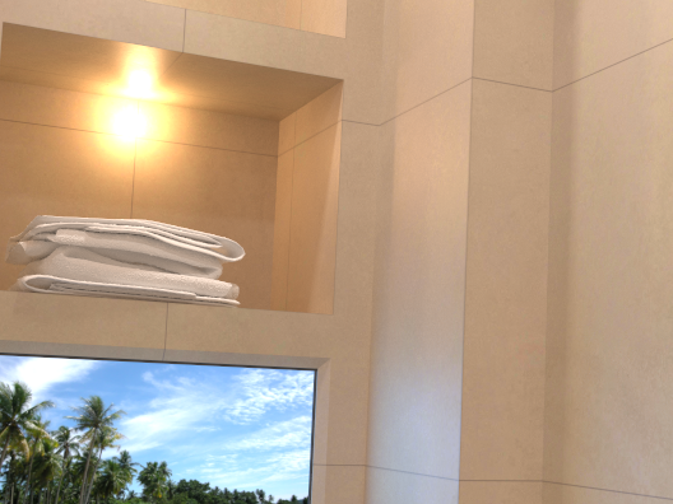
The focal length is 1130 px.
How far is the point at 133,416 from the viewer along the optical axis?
195 cm

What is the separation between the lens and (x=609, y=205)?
1.68m

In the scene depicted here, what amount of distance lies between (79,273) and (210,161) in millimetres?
560

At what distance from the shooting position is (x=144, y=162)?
2367 millimetres

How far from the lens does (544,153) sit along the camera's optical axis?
1.85 meters

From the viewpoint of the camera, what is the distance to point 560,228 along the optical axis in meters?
1.80

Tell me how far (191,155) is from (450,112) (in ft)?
2.38

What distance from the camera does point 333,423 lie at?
2056mm

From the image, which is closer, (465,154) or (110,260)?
(465,154)

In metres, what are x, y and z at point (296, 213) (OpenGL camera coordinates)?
(-0.08, 0.08, -2.33)

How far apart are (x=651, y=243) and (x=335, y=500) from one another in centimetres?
80

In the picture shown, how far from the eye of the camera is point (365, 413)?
208 cm

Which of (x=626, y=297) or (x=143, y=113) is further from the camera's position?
(x=143, y=113)

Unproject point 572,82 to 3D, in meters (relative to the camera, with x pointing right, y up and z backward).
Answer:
(0.38, 0.27, -1.81)

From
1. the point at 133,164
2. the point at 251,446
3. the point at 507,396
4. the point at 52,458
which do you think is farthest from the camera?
the point at 133,164

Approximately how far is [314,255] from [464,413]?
58cm

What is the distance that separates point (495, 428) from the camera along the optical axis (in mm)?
1757

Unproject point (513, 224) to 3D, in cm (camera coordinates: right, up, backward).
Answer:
(28, 4, -181)

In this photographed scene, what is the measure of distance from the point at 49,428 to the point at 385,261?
0.65 m

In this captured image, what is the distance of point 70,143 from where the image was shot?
232cm

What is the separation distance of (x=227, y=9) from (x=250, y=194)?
1.32 ft

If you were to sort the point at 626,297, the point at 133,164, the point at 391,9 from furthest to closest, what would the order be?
the point at 133,164 > the point at 391,9 > the point at 626,297

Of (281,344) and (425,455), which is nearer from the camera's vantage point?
(425,455)
